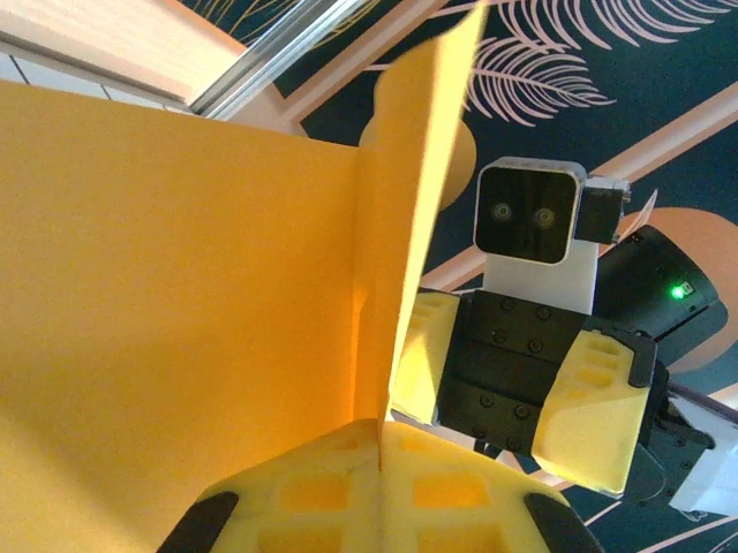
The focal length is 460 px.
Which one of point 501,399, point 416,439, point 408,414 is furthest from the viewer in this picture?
point 501,399

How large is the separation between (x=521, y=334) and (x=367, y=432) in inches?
5.35

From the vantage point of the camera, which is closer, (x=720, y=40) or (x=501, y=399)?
(x=501, y=399)

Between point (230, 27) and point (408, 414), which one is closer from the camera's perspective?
point (408, 414)

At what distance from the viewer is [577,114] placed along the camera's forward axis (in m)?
0.616

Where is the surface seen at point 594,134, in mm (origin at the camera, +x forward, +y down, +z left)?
(614, -197, -308)

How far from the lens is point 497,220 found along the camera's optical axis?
20.6cm

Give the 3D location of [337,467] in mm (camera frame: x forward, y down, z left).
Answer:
(72, 30, 5)

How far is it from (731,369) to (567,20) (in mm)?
509

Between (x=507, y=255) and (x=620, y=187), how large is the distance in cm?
5.3

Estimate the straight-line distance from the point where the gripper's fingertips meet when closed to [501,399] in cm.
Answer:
12.5

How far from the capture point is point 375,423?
0.088m

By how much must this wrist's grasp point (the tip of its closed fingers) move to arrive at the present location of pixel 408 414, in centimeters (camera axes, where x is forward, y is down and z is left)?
(8.7, 1.9, -1.5)

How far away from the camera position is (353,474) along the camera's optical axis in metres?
0.070

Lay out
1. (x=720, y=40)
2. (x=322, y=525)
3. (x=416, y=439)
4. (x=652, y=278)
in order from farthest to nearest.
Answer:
1. (x=720, y=40)
2. (x=652, y=278)
3. (x=416, y=439)
4. (x=322, y=525)

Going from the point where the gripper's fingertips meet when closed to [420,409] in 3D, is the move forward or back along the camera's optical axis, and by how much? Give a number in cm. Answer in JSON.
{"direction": "forward", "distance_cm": 9.0}

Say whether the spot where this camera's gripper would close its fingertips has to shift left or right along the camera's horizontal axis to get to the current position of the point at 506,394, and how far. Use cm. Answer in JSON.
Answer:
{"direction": "right", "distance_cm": 6.1}

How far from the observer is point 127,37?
0.520 m

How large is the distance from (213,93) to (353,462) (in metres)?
0.749

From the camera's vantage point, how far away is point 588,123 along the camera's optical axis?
614 millimetres

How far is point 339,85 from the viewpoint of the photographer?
0.696 metres

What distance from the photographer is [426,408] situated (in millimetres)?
190

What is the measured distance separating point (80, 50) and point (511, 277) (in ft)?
1.754

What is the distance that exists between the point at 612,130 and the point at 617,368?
56.9 centimetres

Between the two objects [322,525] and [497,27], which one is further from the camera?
[497,27]

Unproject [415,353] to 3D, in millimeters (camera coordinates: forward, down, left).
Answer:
(169, 27, -18)

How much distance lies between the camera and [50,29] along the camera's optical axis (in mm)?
451
